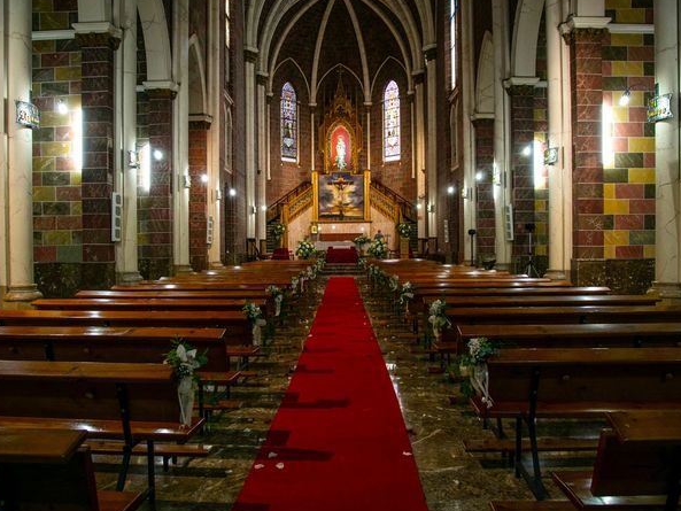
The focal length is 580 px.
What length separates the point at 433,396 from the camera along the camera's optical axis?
19.7 ft

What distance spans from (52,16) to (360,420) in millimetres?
11077

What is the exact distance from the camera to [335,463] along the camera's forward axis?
4073 millimetres

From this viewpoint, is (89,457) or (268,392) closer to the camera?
(89,457)

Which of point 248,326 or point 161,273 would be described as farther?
point 161,273

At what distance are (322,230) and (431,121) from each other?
9.15 m

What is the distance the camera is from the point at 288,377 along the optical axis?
6.87 meters

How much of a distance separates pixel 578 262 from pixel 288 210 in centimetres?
2766

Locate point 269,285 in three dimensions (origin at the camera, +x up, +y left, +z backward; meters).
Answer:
(-0.51, 1.21, -9.81)

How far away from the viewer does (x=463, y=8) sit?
2164 centimetres

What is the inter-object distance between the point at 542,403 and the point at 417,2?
31.9m

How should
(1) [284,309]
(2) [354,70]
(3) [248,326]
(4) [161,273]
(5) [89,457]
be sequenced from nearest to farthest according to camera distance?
(5) [89,457]
(3) [248,326]
(1) [284,309]
(4) [161,273]
(2) [354,70]

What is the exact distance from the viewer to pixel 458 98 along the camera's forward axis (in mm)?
23414

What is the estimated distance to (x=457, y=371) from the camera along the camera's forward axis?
5364mm

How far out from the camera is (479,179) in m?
20.1

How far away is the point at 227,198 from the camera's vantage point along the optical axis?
83.2ft

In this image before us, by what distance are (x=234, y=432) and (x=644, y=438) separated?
357cm

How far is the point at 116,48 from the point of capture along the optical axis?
11.4m

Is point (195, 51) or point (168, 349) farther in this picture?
point (195, 51)

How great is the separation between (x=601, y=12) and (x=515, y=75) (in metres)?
4.95

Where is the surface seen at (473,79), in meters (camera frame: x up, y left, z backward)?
(6.18, -4.68, -20.51)

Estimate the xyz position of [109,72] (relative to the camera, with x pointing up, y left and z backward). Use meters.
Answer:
(3.51, 4.44, -11.16)

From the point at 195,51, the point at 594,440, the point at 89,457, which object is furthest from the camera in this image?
the point at 195,51
